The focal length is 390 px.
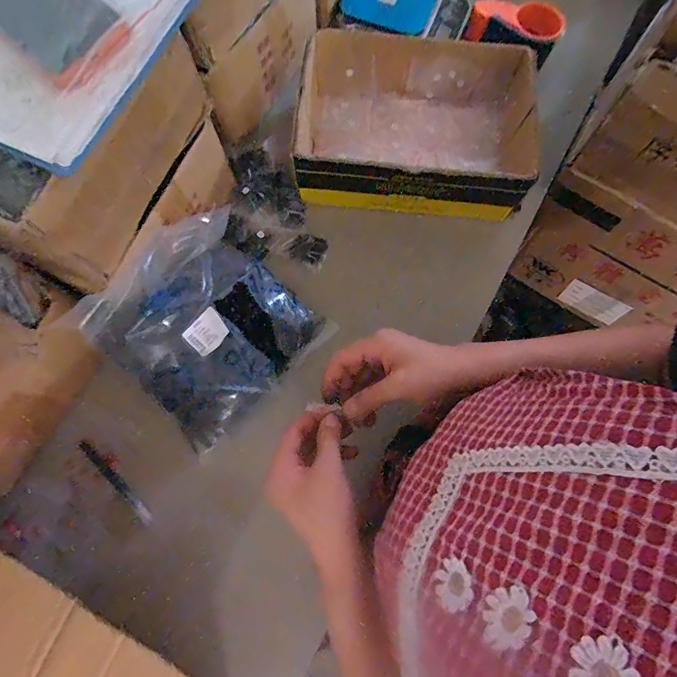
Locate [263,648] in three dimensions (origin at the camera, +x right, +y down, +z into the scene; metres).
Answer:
(-0.087, 0.358, 0.451)

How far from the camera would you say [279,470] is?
34.7 cm

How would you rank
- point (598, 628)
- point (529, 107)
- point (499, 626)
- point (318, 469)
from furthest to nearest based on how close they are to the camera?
point (529, 107)
point (318, 469)
point (499, 626)
point (598, 628)

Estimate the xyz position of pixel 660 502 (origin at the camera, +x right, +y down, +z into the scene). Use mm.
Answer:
(146, 74, 177)

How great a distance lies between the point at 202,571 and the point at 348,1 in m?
0.88

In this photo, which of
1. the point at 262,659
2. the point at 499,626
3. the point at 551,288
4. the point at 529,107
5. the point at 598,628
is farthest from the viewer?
the point at 551,288

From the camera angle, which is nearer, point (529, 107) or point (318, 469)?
point (318, 469)

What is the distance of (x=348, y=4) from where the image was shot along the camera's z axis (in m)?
0.65

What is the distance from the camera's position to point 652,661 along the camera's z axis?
0.504ft

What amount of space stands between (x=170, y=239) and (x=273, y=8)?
0.34m

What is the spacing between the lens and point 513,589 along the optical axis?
201 mm

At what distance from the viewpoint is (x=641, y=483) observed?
184 millimetres

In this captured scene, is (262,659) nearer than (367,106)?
Yes

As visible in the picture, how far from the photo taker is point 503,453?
0.24m

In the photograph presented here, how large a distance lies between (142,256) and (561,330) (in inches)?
29.19

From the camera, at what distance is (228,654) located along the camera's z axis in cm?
43.9

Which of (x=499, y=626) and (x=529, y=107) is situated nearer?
(x=499, y=626)

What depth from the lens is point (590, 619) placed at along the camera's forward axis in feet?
0.57

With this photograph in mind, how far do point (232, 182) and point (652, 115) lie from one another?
0.51 m

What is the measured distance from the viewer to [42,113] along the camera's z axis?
0.31m

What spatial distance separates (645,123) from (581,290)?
29.0cm

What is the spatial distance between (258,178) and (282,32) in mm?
202

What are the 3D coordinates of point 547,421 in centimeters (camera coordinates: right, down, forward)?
(12.7, 5.0, 23.7)
